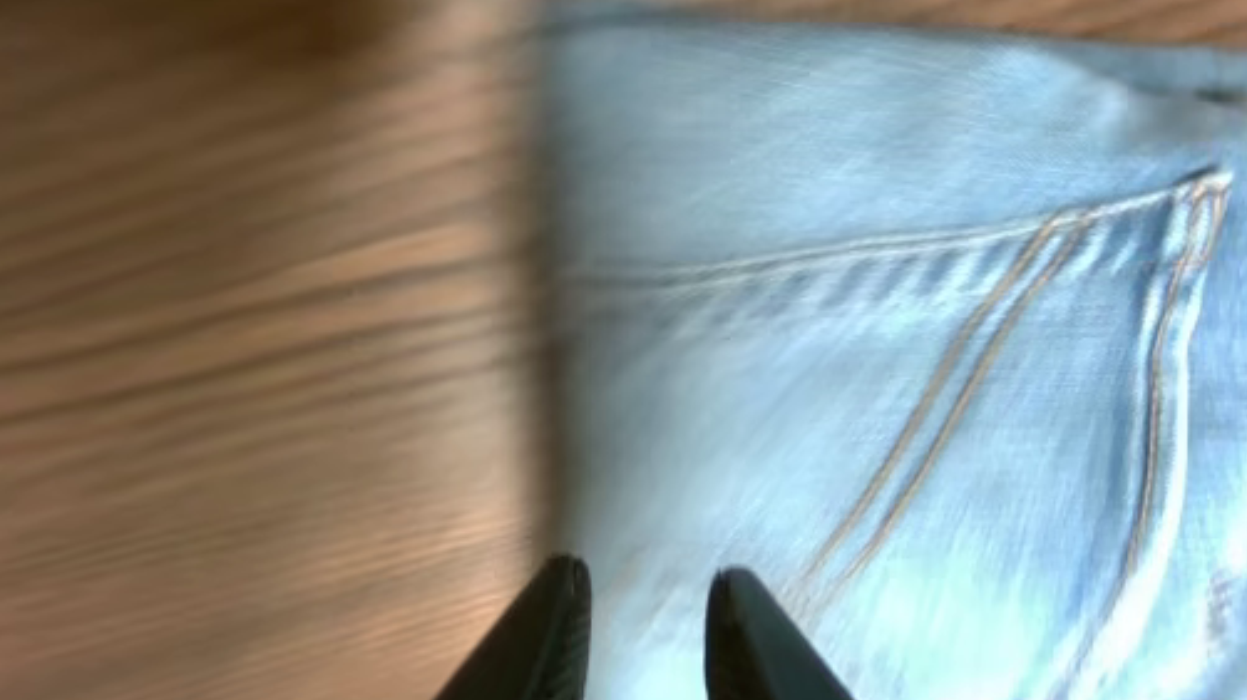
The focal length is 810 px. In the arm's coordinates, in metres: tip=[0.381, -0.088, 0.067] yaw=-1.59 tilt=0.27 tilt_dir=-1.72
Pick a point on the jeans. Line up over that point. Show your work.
Jeans: at (957, 256)
Spot straight below the gripper: (550, 312)
Gap right in the image ≈ 0.091 m
Gap up in the image ≈ 0.003 m
Image right, in the arm's axes = (cos(yaw), sin(yaw)) = (cos(-1.59), sin(-1.59)) = (-0.019, -1.000)
Image up, in the arm's axes = (-sin(yaw), cos(yaw)) = (1.000, -0.019)
Move = gap right * image right + gap up * image up = 0.091 * (-0.019, -1.000) + 0.003 * (1.000, -0.019) = (0.001, -0.091) m
Goal = tip + move = (0.381, -0.088) + (0.001, -0.091) = (0.382, -0.179) m
Distance to move = sqrt(0.001^2 + (-0.091)^2) = 0.091 m
Lined up already (within 0.02 m)? 0.091 >= 0.02, so no
